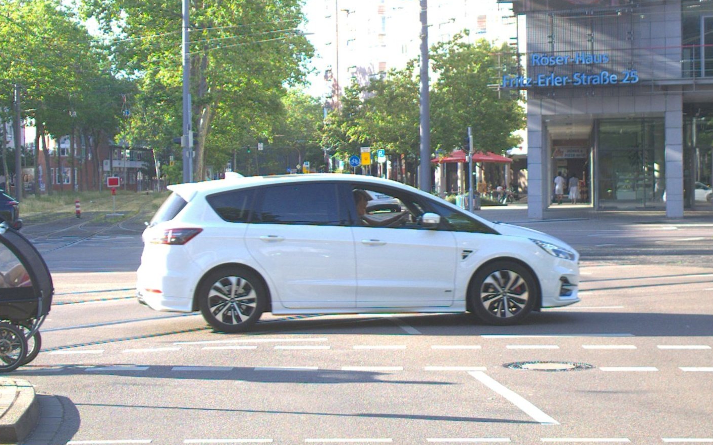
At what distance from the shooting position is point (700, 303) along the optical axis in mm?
21217

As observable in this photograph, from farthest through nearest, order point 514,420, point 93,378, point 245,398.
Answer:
point 93,378 → point 245,398 → point 514,420

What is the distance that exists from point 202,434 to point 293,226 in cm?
742

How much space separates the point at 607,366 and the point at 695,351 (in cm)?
152

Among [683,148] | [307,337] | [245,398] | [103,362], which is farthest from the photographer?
[683,148]

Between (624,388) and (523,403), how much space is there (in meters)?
1.28

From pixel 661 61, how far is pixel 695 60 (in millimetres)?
1196

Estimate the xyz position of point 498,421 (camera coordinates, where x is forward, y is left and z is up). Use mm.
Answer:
(11351, -934, -1298)

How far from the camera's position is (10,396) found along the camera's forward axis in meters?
11.6

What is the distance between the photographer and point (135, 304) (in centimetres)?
1788

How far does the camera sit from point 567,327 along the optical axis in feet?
59.6

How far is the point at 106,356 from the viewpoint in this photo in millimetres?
15857

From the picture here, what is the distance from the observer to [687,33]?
6260cm

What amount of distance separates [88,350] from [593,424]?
666 cm

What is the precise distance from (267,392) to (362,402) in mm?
985

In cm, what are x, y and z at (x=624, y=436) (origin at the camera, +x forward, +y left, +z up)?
(1063, -164, -130)

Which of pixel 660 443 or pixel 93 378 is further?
pixel 93 378

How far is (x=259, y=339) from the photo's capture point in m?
17.1

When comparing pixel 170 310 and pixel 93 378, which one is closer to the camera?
pixel 93 378

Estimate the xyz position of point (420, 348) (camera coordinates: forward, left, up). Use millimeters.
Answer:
(16042, -594, -1163)

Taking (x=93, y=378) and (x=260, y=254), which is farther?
(x=260, y=254)

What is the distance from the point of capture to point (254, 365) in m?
14.6

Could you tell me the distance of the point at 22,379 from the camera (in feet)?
44.9
